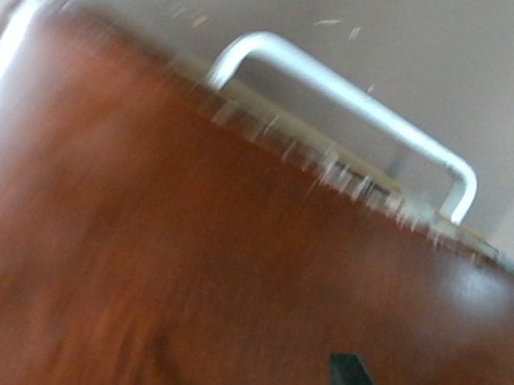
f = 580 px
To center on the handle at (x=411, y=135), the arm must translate right.
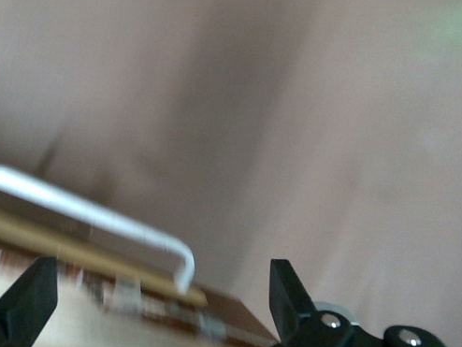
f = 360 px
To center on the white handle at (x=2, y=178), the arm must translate left.
